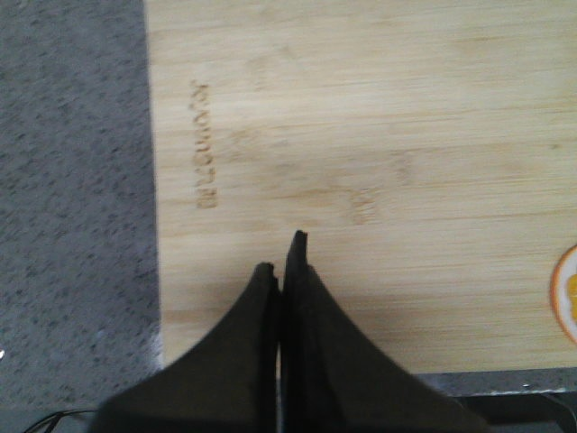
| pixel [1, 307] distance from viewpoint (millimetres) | 238 |
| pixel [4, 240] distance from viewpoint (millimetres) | 244 |
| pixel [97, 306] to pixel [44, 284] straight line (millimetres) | 32 |
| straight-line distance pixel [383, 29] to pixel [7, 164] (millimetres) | 222 |
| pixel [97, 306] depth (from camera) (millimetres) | 236 |
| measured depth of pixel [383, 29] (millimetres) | 239 |
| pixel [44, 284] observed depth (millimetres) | 239 |
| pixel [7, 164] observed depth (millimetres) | 252 |
